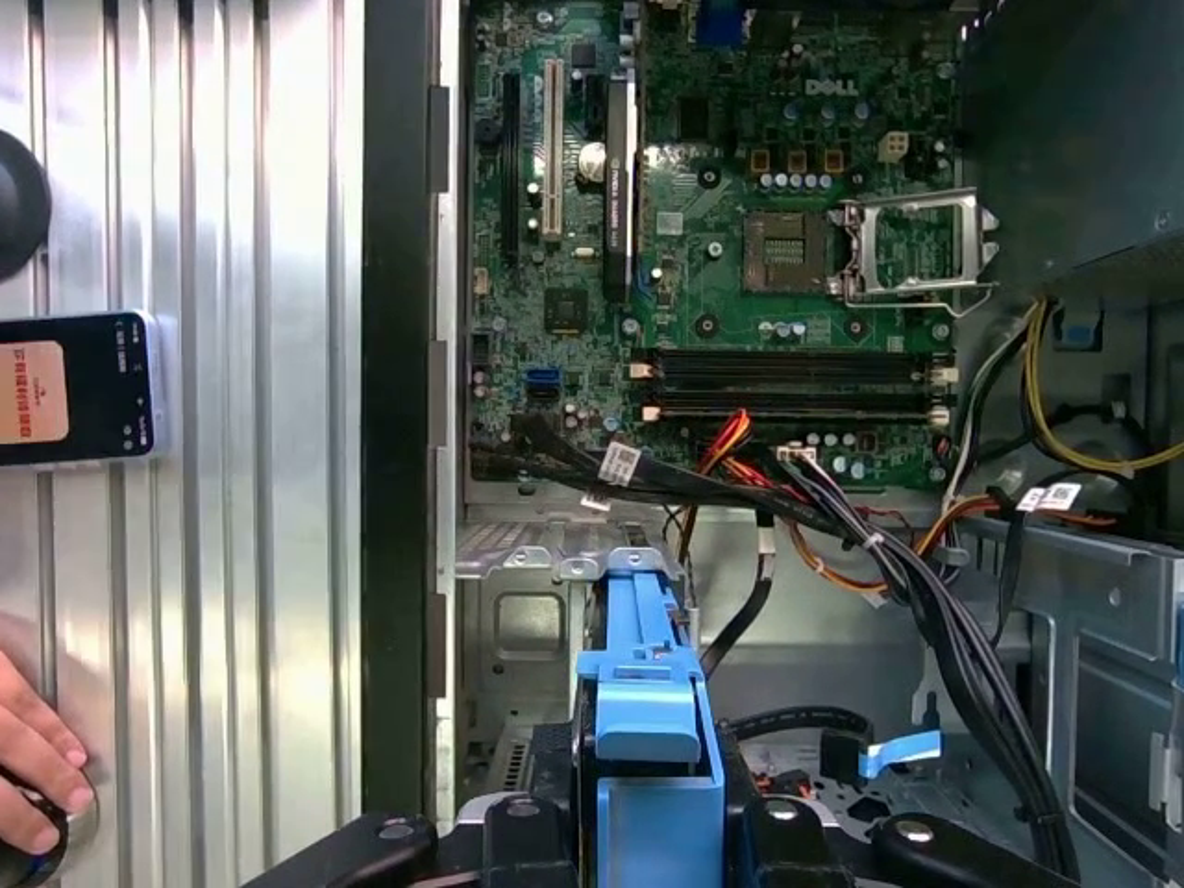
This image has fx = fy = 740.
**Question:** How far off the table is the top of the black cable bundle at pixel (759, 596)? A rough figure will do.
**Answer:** It reaches 0.06 m.

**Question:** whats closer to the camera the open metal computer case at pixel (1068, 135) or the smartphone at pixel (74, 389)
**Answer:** The open metal computer case is in front.

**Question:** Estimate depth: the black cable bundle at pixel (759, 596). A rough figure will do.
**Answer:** It's about 0.33 m away.

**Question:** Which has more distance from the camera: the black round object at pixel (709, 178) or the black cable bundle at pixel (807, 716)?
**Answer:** The black round object is further.

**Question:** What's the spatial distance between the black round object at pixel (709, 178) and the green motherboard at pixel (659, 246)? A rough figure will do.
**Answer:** roughly 0.04 m

